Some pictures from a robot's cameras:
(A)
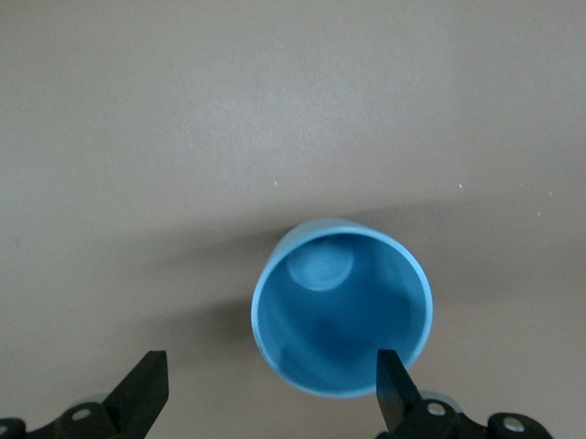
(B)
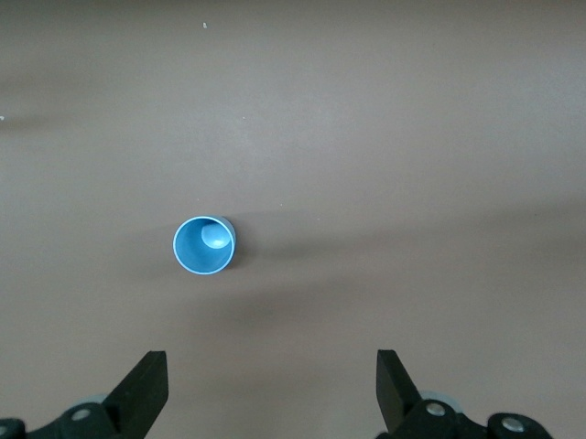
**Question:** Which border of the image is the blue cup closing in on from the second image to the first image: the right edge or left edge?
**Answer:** right edge

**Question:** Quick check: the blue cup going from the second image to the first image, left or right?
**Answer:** right

